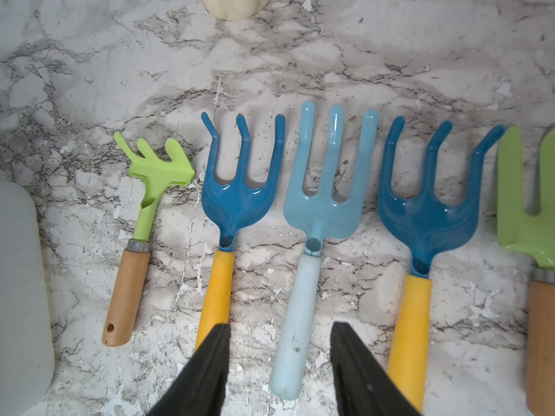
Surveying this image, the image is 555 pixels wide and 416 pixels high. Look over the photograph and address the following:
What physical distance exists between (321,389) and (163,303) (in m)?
0.158

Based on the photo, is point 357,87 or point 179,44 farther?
point 179,44

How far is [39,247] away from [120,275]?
0.119m

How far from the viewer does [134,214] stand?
233 millimetres

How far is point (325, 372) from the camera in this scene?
0.192 metres

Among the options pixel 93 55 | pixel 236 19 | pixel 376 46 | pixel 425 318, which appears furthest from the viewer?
pixel 93 55

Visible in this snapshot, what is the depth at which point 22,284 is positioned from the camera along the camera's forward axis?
0.222 m

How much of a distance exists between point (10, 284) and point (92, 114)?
6.80 inches

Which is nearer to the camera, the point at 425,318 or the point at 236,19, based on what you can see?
the point at 425,318

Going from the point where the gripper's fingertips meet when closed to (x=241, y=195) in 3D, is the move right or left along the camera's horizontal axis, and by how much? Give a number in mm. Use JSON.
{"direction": "left", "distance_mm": 31}

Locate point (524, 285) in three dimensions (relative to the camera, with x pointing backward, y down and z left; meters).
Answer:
(-0.174, 0.053, -0.181)

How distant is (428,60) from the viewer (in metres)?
0.197

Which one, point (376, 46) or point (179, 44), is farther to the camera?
point (179, 44)

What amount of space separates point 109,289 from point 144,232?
0.238ft

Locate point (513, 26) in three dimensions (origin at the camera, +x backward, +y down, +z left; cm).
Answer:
(-18.8, -13.5, -18.8)

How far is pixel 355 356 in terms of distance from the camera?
0.076 m

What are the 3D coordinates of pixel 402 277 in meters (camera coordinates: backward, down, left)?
(-0.189, 0.052, -0.100)

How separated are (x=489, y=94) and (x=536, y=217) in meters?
0.093

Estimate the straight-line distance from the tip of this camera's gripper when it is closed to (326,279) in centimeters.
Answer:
11.1

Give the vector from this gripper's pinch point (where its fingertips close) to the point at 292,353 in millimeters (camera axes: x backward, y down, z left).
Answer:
(-78, 50, -12)

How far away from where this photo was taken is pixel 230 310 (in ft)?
0.687

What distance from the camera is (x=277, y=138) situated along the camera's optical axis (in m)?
0.209

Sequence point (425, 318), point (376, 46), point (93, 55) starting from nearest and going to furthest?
point (425, 318) < point (376, 46) < point (93, 55)

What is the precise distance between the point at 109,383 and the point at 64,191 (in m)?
0.191

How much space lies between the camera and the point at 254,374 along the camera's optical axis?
202 millimetres

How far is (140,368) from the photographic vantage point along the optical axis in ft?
0.725

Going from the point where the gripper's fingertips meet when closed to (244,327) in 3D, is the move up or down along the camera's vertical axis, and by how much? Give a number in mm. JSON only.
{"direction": "down", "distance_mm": 48}
